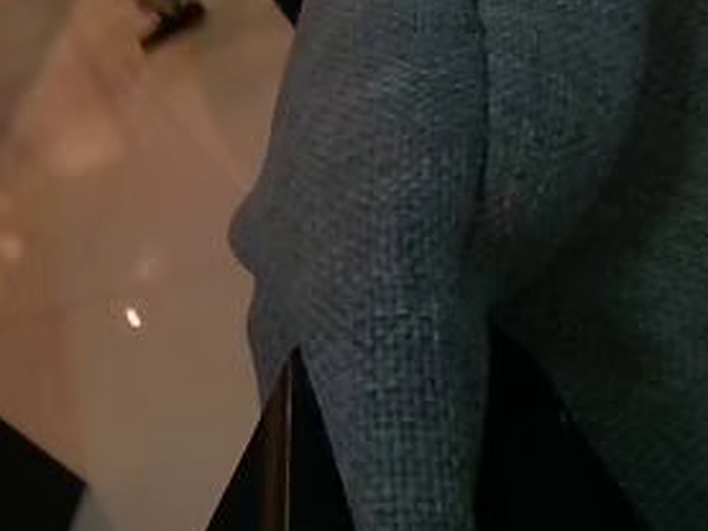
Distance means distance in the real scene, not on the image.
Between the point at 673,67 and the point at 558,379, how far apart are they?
0.038m

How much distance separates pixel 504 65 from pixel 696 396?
0.039 m

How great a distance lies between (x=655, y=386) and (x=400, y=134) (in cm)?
3.9

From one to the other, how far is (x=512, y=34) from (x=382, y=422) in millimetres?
42

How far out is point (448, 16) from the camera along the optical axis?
98mm

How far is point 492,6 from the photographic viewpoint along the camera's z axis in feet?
0.326

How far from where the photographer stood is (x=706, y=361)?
10.8 cm

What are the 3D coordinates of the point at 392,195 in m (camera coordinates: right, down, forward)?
(0.003, -0.006, 0.085)

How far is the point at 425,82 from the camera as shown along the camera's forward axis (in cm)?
9.3

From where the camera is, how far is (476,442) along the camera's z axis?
7.6cm

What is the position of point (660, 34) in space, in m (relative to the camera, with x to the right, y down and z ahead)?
(0.034, -0.026, 0.114)

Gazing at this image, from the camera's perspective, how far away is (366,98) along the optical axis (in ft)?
0.316

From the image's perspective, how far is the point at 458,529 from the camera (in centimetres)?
7.1

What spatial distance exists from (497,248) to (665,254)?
0.096ft

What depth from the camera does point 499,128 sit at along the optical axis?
9.1 centimetres

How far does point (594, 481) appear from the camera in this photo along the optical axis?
0.250ft

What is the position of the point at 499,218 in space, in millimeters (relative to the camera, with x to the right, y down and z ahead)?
(12, -4, 89)
